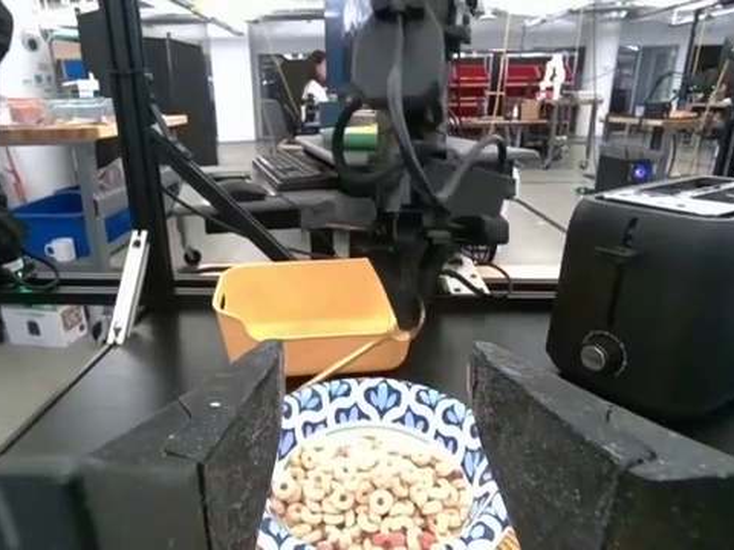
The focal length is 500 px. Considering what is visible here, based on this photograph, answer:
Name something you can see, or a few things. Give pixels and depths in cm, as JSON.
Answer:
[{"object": "bowl", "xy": [372, 474], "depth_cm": 31.9}]

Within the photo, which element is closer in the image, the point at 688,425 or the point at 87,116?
the point at 688,425

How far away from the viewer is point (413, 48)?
0.32 m

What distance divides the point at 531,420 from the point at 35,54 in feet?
14.50

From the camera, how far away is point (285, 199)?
40.15 inches

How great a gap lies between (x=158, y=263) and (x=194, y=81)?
3.66 meters

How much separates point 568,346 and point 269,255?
37.8cm

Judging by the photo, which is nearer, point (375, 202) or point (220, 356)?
point (375, 202)

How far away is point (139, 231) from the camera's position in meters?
0.63

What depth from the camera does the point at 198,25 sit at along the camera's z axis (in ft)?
13.66

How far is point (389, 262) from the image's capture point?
40.4 centimetres

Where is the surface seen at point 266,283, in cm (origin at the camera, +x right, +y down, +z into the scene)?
(-11.7, 1.0, 57.1)

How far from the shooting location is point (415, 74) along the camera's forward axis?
32.3cm

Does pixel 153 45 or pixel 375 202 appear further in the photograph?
pixel 153 45

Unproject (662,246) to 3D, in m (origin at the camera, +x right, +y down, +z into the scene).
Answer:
(0.225, -0.022, 0.392)

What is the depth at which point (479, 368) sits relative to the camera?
0.10 m

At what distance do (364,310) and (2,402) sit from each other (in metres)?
1.99

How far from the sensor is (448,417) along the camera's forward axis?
0.38 m
